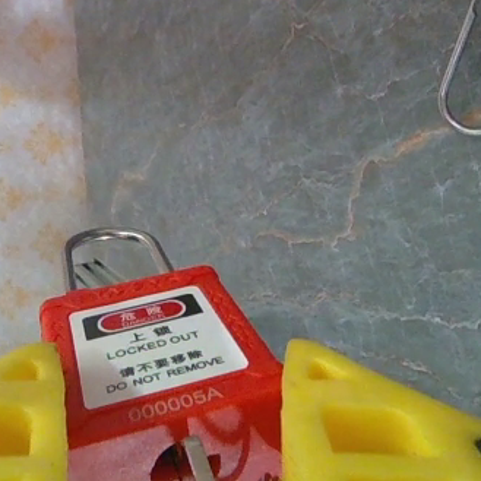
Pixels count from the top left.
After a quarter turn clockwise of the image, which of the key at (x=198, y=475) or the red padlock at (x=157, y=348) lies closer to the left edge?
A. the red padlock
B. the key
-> B. the key
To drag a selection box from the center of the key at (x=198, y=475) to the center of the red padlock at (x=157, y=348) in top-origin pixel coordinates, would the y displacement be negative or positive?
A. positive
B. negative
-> B. negative
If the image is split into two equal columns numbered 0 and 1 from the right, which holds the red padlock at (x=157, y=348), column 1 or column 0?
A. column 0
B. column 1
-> B. column 1
